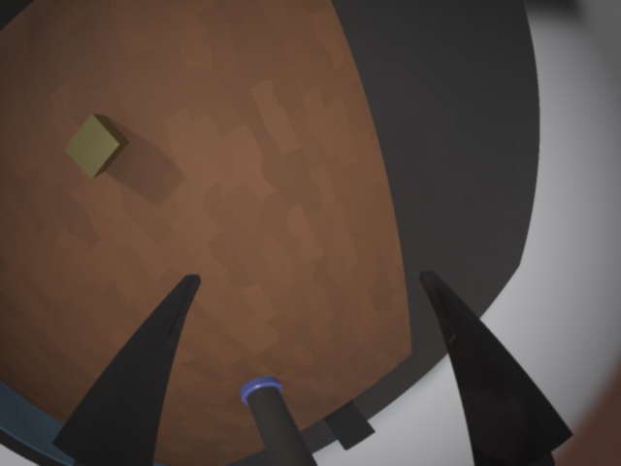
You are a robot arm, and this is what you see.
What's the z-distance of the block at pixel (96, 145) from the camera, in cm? I'd estimate 16.2 cm.
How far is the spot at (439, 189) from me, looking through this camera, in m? Somewhere near 1.690 m.
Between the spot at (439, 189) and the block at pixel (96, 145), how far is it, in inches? They're about 76.0 in apart.
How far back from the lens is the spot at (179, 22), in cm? It's about 17.8 cm away.
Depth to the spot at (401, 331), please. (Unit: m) 0.625 m.
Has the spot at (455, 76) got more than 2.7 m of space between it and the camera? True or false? False
